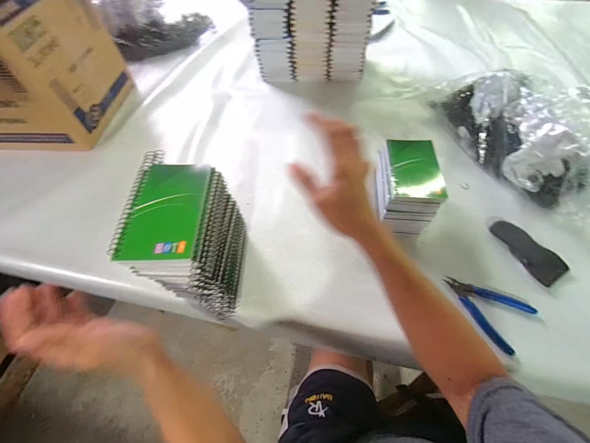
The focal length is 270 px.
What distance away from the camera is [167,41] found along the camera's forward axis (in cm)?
82.7

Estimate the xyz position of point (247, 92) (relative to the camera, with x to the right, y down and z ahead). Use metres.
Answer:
(-0.126, -0.342, 0.721)

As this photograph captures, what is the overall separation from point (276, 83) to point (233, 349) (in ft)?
3.243

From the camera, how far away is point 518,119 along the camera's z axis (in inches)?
18.76

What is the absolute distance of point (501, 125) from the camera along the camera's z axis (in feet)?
1.611

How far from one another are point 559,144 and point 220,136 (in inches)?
24.89

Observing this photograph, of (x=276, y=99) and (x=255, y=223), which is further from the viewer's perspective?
(x=276, y=99)

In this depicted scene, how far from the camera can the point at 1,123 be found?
1.821 ft

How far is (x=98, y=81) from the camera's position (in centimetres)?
63.3

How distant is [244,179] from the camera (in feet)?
1.878

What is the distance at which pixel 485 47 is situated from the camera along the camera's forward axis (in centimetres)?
77.6

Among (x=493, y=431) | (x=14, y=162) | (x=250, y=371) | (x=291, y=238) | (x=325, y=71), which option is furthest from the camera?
(x=250, y=371)

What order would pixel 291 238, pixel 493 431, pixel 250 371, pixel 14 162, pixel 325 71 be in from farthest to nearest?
pixel 250 371 → pixel 325 71 → pixel 14 162 → pixel 291 238 → pixel 493 431

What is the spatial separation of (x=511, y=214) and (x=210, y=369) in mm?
1108

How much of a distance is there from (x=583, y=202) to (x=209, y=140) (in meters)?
0.699

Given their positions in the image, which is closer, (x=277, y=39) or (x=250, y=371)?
(x=277, y=39)

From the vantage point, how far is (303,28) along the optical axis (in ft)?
2.128

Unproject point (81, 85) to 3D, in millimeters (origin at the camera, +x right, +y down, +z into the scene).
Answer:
(-464, -295, 592)

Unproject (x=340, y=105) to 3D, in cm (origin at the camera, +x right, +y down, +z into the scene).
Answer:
(13.3, -33.7, 79.3)

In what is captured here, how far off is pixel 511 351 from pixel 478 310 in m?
0.061

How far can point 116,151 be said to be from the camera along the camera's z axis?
64.2 centimetres

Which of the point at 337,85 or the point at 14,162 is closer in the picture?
the point at 14,162

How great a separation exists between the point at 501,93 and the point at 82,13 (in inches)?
33.96
